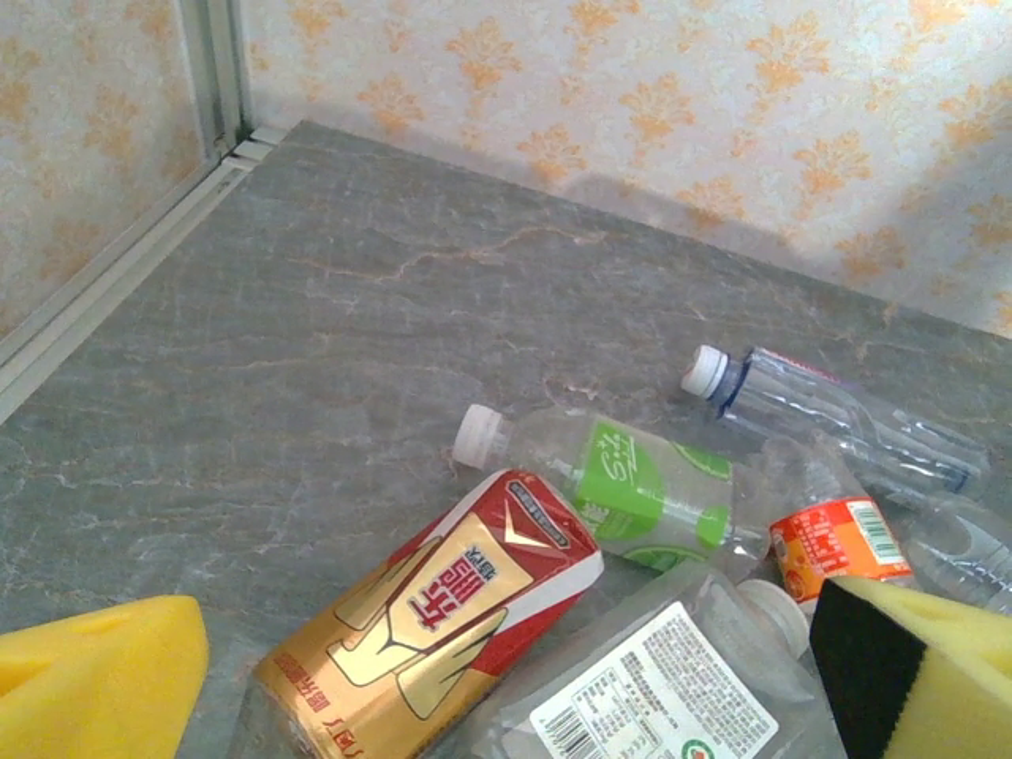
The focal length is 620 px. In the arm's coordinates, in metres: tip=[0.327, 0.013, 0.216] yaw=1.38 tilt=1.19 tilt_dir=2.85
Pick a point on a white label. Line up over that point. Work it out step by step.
White label: at (661, 699)
Spot straight below the gripper: below the picture
Error right in the picture ≈ 0.099 m
Error up in the picture ≈ 0.032 m
Picture right, in the arm's axes = (cos(yaw), sin(yaw)) = (cos(1.38), sin(1.38)) = (0.190, 0.982)
Picture up, in the arm's axes = (-sin(yaw), cos(yaw)) = (-0.982, 0.190)
Move = error right × picture right + error up × picture up = 0.099 × (0.190, 0.982) + 0.032 × (-0.982, 0.190) = (-0.013, 0.103) m
New position = tip + move = (0.327, 0.013) + (-0.013, 0.103) = (0.314, 0.116) m
Distance to move = √((-0.013)² + 0.103²) = 0.104 m
Lined up before moving (within 0.02 m)? 0.104 ≥ 0.02, so no
